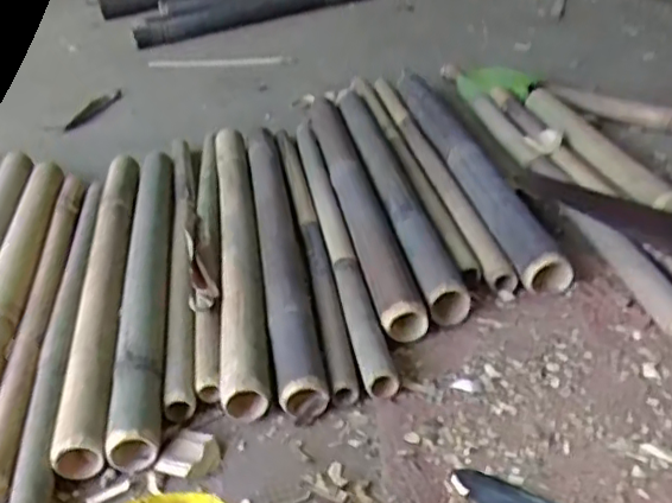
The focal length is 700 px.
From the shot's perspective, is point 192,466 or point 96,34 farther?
point 96,34

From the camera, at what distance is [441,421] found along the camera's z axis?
2.191ft

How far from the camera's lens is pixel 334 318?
789 mm

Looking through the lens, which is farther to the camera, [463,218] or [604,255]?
[463,218]

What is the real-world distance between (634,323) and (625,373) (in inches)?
2.71

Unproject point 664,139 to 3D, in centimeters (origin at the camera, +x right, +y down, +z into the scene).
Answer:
(49.4, -16.9, 105.0)

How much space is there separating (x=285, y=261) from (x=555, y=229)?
366 mm

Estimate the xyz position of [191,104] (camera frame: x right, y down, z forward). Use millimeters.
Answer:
(-317, -323, 1536)

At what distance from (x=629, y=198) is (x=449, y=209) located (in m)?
0.235

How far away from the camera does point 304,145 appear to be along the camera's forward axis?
1212mm

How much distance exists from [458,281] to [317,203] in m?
0.303

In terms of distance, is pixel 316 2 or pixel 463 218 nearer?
pixel 463 218

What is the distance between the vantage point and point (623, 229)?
0.802 m

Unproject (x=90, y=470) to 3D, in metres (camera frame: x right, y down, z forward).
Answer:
(-0.234, 0.209, 0.666)

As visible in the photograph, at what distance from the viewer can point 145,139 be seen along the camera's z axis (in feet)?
4.325

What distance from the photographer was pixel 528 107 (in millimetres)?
1273

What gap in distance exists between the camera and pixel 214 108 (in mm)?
1521

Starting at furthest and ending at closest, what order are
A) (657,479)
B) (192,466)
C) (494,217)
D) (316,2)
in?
(316,2) → (494,217) → (192,466) → (657,479)

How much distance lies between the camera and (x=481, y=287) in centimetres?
81.6

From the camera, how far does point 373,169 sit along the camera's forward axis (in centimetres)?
106.2

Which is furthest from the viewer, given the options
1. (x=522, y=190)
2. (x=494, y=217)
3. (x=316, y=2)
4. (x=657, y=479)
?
(x=316, y=2)

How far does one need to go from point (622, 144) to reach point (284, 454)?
72.4cm

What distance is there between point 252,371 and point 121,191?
0.520 m
